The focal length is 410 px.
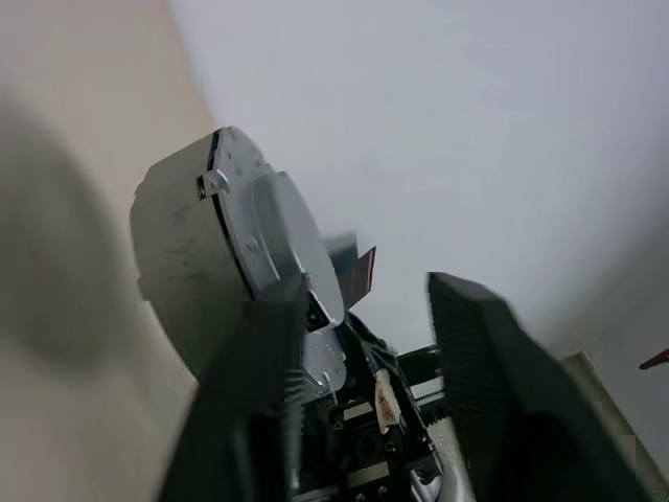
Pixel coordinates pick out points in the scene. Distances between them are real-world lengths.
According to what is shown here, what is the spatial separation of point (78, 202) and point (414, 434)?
0.192m

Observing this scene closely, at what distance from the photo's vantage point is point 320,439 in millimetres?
189

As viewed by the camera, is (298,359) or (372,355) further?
(372,355)

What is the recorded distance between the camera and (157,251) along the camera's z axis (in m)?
0.097

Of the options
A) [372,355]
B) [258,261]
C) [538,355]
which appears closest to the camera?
[538,355]

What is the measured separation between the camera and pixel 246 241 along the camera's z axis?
0.098 m

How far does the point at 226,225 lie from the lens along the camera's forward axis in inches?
3.71

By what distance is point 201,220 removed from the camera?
0.096 meters

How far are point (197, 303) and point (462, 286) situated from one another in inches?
2.37

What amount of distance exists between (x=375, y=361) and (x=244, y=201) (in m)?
0.089

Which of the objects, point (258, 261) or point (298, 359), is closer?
point (298, 359)

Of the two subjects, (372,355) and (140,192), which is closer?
(140,192)

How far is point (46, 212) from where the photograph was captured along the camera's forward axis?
0.566 ft

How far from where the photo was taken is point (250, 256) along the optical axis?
0.097 metres

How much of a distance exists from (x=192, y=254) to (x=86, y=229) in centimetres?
14.0

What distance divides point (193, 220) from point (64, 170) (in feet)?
0.477

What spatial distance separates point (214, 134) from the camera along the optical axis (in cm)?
11.6

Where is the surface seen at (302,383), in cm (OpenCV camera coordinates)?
(-0.6, 2.3, 7.4)

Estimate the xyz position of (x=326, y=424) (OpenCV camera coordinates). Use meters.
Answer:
(-0.004, 0.079, 0.191)

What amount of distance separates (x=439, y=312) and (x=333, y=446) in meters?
0.119

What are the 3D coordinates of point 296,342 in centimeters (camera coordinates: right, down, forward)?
(-0.7, 1.6, 7.4)

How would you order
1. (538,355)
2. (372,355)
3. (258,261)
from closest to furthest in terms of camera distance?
(538,355)
(258,261)
(372,355)

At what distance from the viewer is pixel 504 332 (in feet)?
0.242
